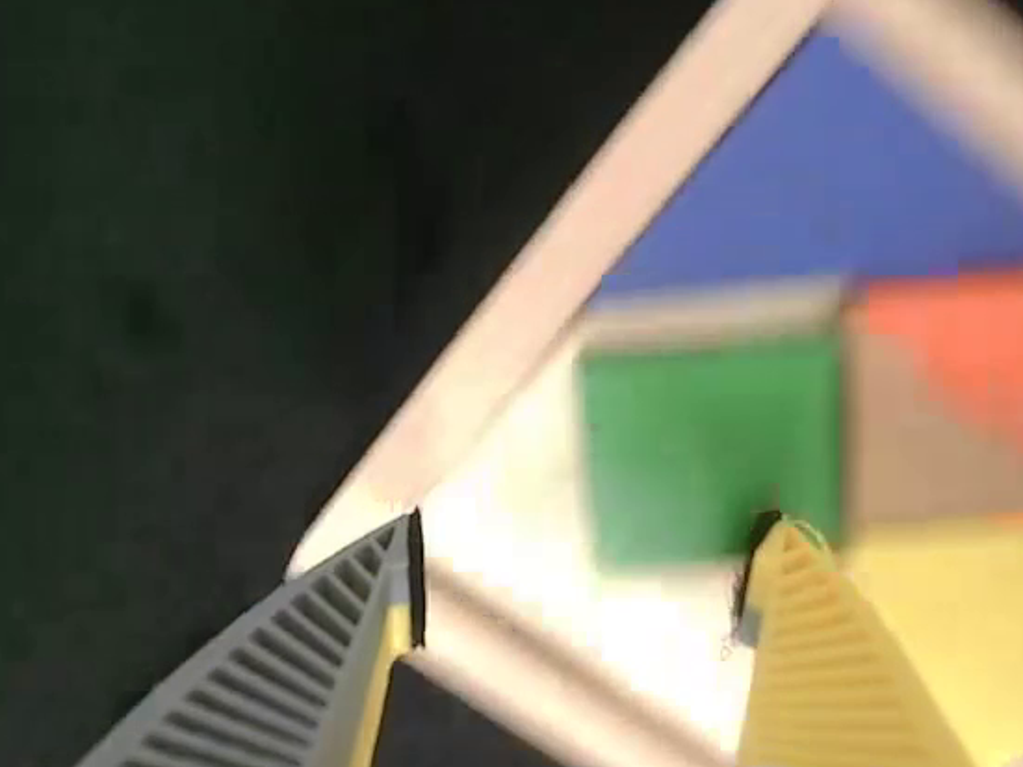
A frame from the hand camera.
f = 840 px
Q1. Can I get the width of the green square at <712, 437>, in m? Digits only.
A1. 0.036

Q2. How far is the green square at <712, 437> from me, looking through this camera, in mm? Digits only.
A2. 123

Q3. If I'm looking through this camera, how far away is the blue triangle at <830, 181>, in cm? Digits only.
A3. 11.0

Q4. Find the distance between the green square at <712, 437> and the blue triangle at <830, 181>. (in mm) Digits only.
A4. 38

